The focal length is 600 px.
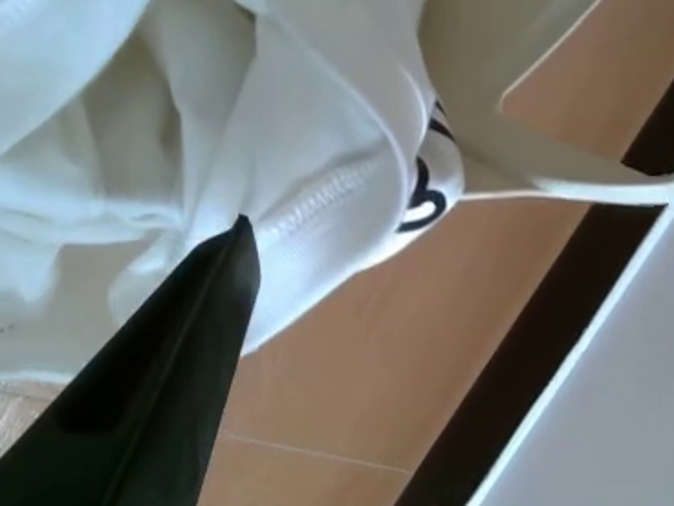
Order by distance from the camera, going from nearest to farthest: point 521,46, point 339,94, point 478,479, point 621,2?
point 339,94, point 521,46, point 621,2, point 478,479

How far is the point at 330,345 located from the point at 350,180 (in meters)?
0.464

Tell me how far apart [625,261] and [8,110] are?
70.1 cm

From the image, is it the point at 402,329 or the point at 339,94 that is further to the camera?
the point at 402,329

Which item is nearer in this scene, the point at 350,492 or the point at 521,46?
the point at 521,46

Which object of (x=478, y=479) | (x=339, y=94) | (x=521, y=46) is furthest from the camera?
(x=478, y=479)

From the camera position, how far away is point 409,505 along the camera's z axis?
29.11 inches

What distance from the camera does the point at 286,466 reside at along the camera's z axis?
0.635 metres

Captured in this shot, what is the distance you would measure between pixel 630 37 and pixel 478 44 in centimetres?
46.5

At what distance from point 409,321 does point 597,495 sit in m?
0.274

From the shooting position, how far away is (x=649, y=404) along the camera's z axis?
57.7 cm

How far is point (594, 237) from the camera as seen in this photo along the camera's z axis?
0.684 meters

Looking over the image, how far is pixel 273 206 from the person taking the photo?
0.512 ft

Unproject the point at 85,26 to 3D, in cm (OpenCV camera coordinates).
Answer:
(-5.4, -5.0, 14.1)

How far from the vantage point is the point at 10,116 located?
0.144 m

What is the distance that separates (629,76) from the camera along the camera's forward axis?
0.625 meters

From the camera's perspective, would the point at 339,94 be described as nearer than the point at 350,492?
Yes

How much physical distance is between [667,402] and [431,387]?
0.849ft

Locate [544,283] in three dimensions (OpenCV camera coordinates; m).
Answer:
(0.252, 0.036, 0.692)

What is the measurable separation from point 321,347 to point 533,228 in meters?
0.272

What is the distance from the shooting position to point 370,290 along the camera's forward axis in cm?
59.7

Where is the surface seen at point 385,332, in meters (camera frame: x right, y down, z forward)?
(0.053, 0.084, 0.625)

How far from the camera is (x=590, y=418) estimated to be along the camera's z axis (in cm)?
62.6
